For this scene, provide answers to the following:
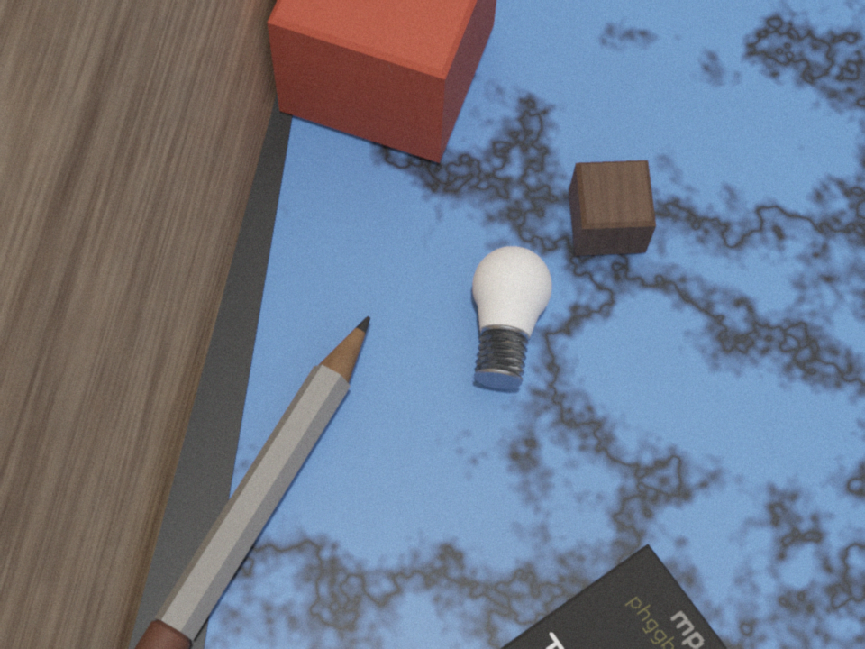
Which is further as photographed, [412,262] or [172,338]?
[412,262]

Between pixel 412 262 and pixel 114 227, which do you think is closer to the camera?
pixel 114 227

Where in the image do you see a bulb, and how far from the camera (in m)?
(507, 312), 0.349 m

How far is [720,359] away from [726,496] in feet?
0.113

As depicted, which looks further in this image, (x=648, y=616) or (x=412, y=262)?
(x=412, y=262)

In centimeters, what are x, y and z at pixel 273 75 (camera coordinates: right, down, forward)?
(-4.0, -6.3, 37.7)

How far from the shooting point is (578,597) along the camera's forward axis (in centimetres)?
31.3

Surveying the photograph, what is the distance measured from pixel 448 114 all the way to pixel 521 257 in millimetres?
41

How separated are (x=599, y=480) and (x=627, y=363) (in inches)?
1.21

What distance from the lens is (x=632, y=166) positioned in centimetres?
36.2

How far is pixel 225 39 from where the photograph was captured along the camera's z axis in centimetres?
31.5

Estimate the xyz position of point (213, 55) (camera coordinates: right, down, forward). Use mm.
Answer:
(-45, -55, 307)

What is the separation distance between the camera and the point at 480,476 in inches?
13.85

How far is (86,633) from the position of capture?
292 millimetres

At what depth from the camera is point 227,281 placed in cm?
36.7

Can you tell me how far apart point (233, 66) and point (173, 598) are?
0.118 meters

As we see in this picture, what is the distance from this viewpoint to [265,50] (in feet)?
1.183

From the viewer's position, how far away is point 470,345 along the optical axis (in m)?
0.364
